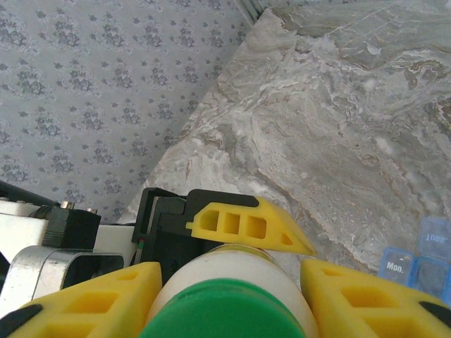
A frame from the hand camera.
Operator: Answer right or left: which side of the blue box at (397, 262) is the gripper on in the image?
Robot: left
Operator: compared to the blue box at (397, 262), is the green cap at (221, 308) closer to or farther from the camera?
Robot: closer
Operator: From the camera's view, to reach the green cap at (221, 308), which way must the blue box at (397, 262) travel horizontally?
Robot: left
